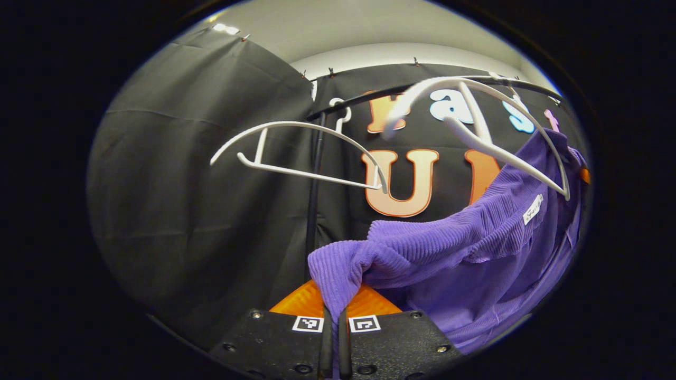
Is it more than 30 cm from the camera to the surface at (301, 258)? Yes.
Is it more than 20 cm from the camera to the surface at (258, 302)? Yes.
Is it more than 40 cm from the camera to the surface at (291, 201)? Yes.
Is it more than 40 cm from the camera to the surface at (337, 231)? Yes.
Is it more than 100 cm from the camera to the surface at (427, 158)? No.
